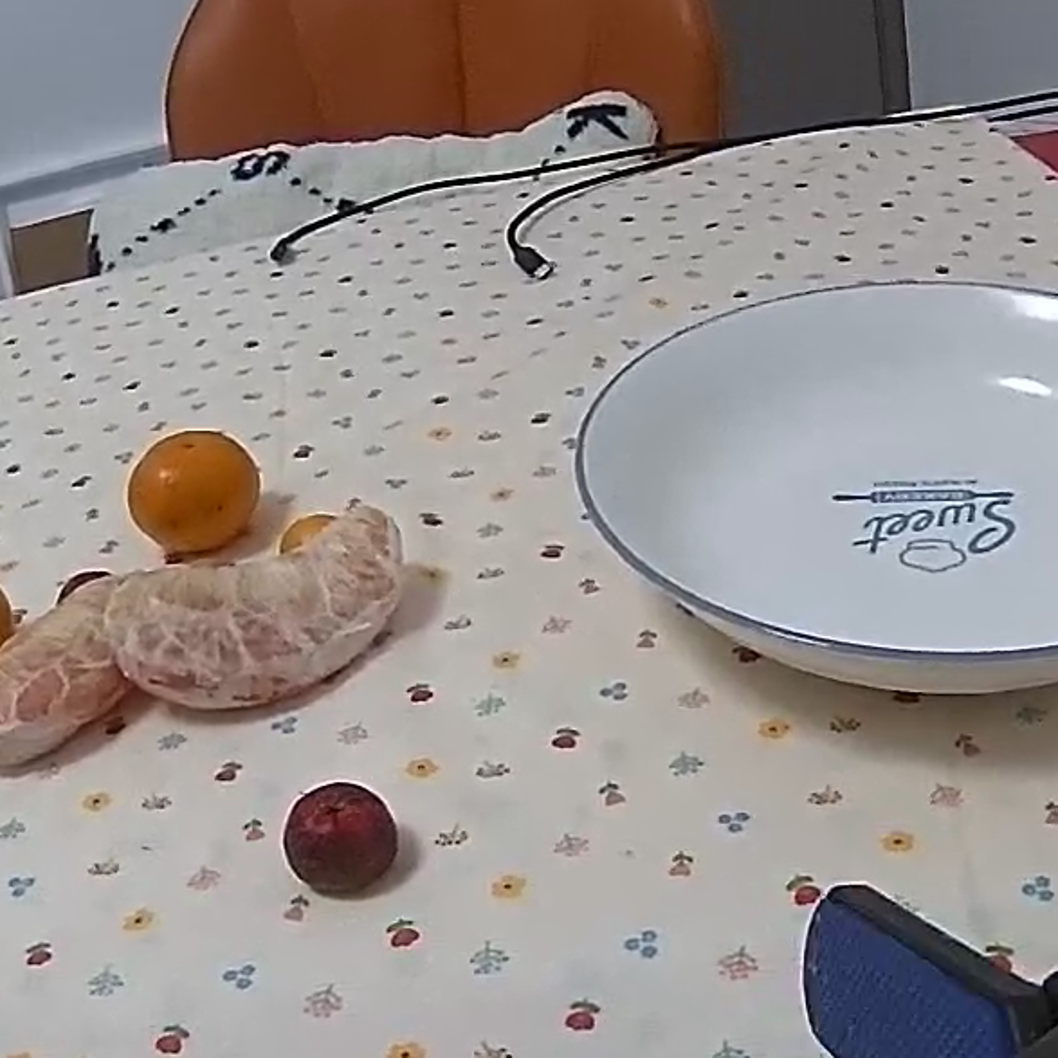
how wide the red fruit @ (334, 839) is? Report lengths in inches.
Answer:
Approx. 1.0 in
Compare the depth of the white bowl @ (945, 489) and the red fruit @ (334, 839); which is closer to the camera?
Answer:
The red fruit
For the log: distance between the white bowl @ (945, 489) and the red fruit @ (334, 839)? Report lengths in inches.
Answer:
Approx. 8.6 in
